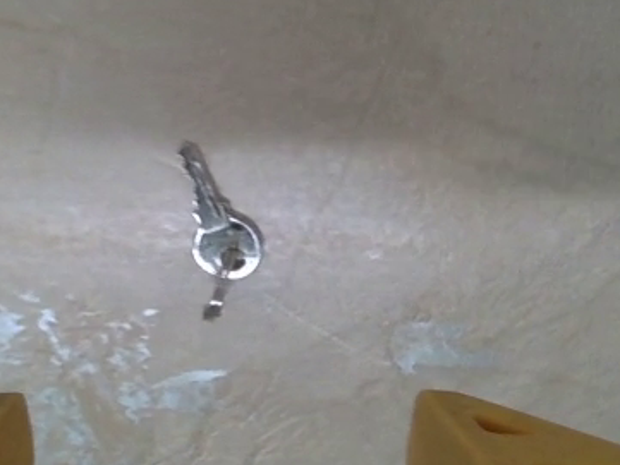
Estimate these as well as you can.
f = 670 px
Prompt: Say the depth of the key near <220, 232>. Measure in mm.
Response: 139

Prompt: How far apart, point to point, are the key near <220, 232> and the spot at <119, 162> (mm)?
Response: 25

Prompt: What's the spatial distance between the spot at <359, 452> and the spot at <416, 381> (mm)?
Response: 24

